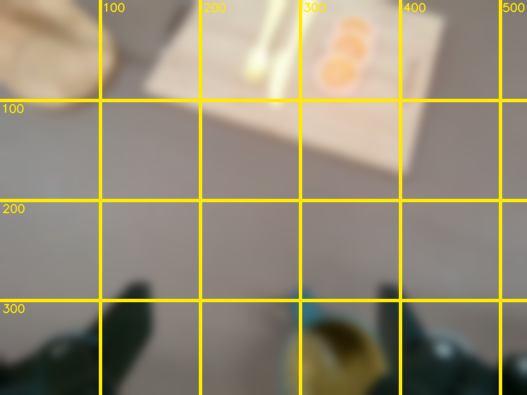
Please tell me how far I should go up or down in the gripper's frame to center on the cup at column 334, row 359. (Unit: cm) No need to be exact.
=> 13 down
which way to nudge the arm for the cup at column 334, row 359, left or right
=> right
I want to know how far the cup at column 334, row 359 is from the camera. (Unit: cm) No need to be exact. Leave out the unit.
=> 34
